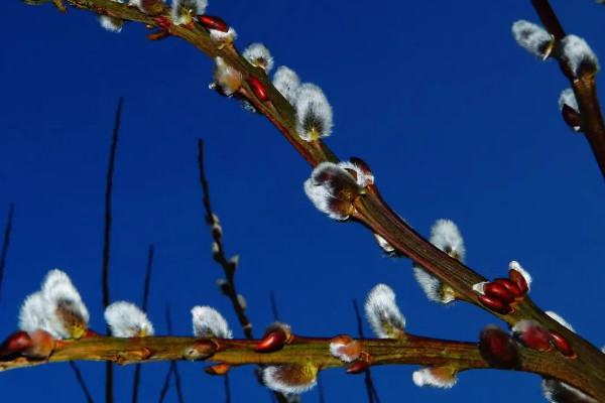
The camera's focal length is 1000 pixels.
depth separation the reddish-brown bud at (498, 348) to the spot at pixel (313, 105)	3.6 cm
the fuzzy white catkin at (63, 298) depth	20.8 cm
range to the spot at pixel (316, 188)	23.5 cm
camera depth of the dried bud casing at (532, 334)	21.5 cm
